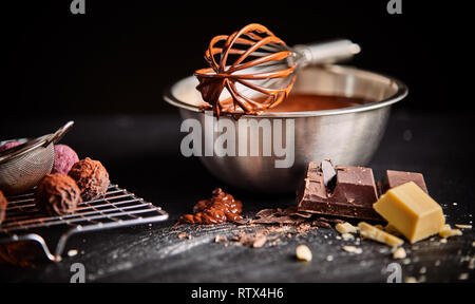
**Question:** From the camera, how far is the stainless steel mixing bowl? (Unit: mm)
**Answer:** Around 580 mm.

**Question:** If I'm looking through this camera, how far away is the chocolate bar piece seen at [340, 194]? (Unit: mm)
**Answer:** Around 559 mm.

**Question:** How far off is the pink dusted truffle seen at [63, 158] from whoever took this picture? (Unit: mm)
**Answer:** Around 595 mm.

